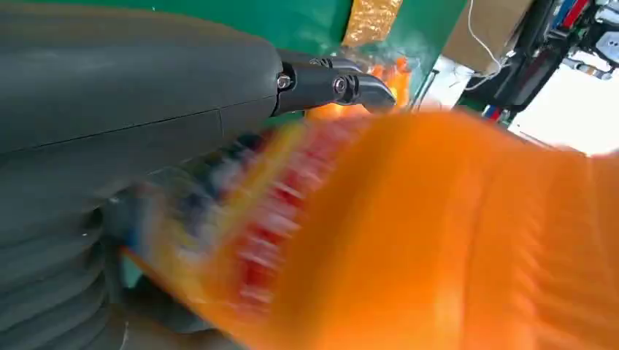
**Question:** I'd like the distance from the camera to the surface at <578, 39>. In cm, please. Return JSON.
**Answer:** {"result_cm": 231}

